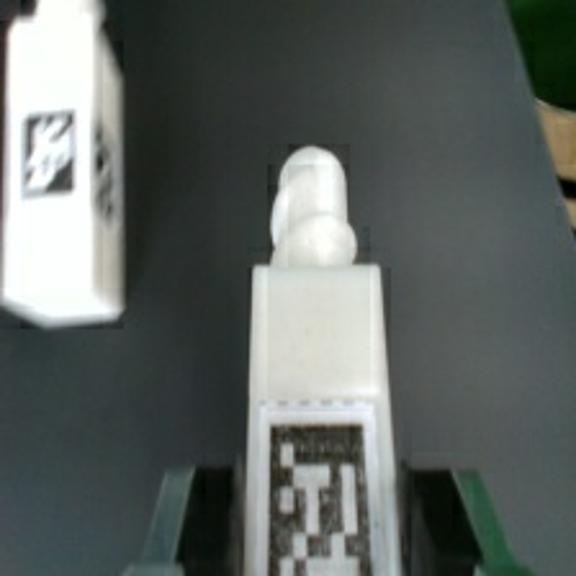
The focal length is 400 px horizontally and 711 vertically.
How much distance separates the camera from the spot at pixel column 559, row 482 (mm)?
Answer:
~171 millimeters.
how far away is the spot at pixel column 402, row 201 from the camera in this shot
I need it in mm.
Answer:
~185 millimeters.
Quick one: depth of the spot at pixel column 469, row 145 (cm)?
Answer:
~19.0 centimeters.
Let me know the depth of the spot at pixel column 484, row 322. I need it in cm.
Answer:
~17.9 centimeters.
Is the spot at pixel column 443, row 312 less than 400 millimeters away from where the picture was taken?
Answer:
Yes.
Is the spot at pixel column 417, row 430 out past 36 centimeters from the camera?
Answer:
No.
